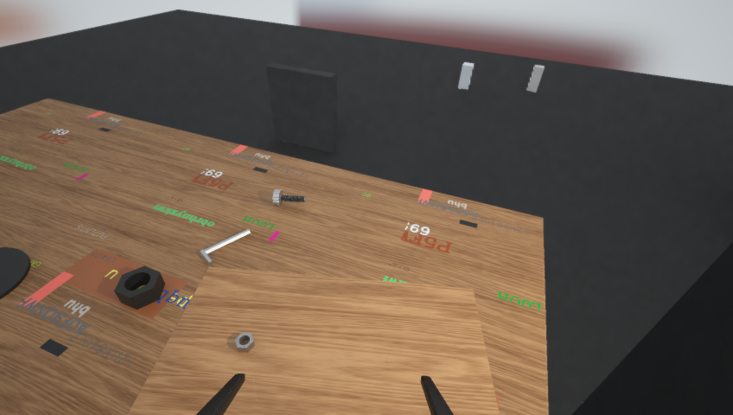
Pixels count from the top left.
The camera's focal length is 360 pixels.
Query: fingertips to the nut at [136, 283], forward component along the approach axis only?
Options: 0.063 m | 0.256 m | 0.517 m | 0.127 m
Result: 0.256 m
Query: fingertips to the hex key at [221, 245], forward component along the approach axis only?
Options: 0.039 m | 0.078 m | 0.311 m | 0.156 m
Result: 0.311 m
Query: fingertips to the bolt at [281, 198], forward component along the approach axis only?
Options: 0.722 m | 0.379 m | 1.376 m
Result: 0.379 m
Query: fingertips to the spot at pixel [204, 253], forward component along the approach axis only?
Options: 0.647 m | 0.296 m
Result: 0.296 m
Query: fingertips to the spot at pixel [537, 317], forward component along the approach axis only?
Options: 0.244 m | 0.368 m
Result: 0.244 m
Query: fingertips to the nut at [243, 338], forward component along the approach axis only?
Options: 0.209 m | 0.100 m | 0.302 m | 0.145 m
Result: 0.209 m
